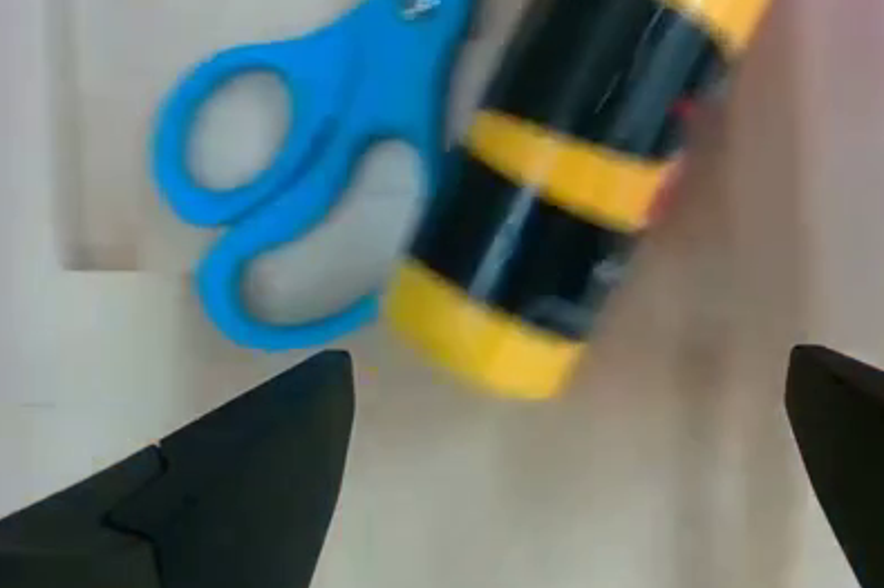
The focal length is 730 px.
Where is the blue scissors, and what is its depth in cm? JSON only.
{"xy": [287, 235], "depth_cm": 14.0}
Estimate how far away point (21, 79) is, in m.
0.148
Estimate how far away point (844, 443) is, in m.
0.092
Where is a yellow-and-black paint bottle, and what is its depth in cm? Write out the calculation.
Pixel: (589, 133)
Edge pixels: (488, 85), (671, 177)
Apparent size = √((671 - 488)² + (177 - 85)²) = 205 px
Actual size ≈ 3.2 cm
Distance from the camera = focal length · actual size / apparent size = 730 · 3.2 / 205 = 11.4 cm
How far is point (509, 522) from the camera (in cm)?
14.5
